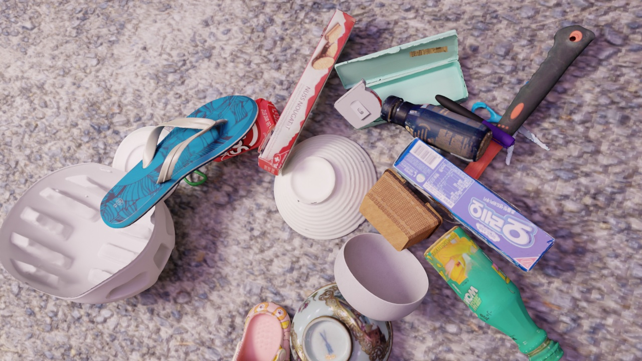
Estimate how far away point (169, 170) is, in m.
0.679
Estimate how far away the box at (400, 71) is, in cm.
71.1
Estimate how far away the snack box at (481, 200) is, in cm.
63.5
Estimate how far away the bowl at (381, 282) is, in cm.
65.9
